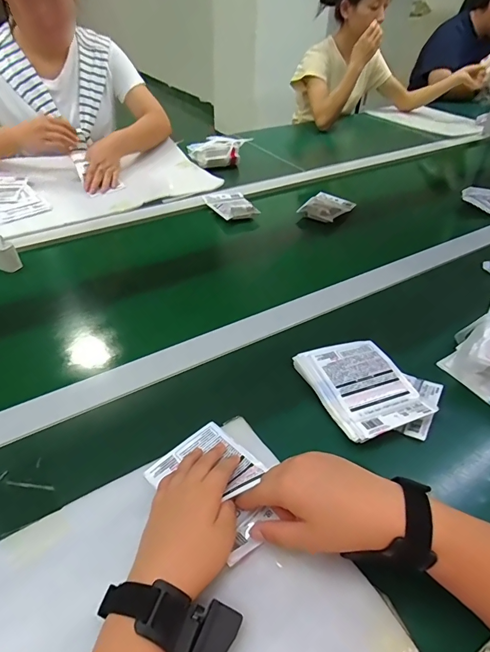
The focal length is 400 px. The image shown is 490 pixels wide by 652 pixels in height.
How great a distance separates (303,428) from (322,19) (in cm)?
150.6

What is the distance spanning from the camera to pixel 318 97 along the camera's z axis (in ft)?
4.438

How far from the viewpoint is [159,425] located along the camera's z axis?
0.528 m

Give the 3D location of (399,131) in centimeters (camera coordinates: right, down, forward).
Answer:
(54.4, -68.5, 141.5)

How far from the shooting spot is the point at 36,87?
1029 millimetres

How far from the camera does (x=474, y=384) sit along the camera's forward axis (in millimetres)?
524

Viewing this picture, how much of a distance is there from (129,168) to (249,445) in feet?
2.846

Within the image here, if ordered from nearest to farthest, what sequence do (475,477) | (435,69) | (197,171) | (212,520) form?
(212,520), (475,477), (197,171), (435,69)

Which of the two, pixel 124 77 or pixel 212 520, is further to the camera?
pixel 124 77

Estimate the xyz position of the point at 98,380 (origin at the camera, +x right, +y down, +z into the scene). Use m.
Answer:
(-0.202, 0.076, 0.543)

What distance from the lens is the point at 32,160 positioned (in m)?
1.008

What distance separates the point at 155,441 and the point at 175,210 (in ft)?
1.886

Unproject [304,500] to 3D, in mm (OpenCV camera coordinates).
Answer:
(49, 144, 322)

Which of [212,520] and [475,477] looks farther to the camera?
[475,477]

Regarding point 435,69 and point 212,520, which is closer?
point 212,520

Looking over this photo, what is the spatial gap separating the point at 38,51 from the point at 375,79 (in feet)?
3.796

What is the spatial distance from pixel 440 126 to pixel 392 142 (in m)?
0.163

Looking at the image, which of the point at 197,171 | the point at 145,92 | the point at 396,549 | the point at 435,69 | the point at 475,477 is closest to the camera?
the point at 396,549

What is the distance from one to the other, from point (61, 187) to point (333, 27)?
3.669 feet

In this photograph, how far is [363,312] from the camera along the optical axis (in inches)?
29.59

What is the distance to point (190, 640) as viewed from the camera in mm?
284

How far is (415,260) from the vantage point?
0.845m

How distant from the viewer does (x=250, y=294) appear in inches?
49.30
